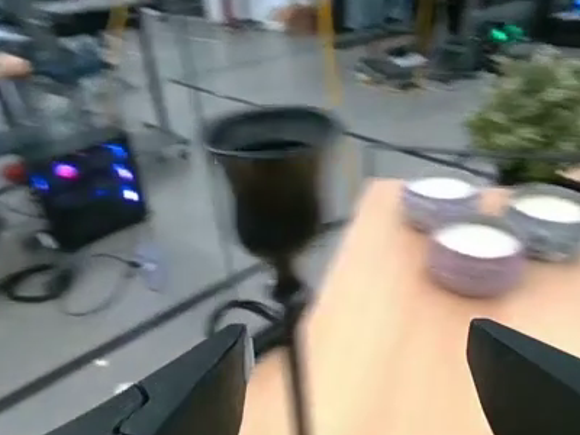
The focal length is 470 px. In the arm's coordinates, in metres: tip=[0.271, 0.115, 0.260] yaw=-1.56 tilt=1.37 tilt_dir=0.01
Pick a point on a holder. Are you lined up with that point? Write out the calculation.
Holder: at (274, 180)
Spot straight below the gripper: below the image
Offset right in the image: about -0.017 m
Offset up in the image: about 0.008 m
Image right, in the arm's axes = (cos(yaw), sin(yaw)) = (cos(-1.56), sin(-1.56)) = (0.011, -1.000)
Image up, in the arm's axes = (-sin(yaw), cos(yaw)) = (1.000, 0.011)
Move = offset right * image right + offset up * image up = -0.017 * (0.011, -1.000) + 0.008 * (1.000, 0.011) = (0.008, 0.017) m
Target = tip + move = (0.271, 0.115) + (0.008, 0.017) = (0.279, 0.132) m
Length of the move = sqrt(0.008^2 + 0.017^2) = 0.019 m
Lined up (within 0.02 m)? 0.019 < 0.02, so yes
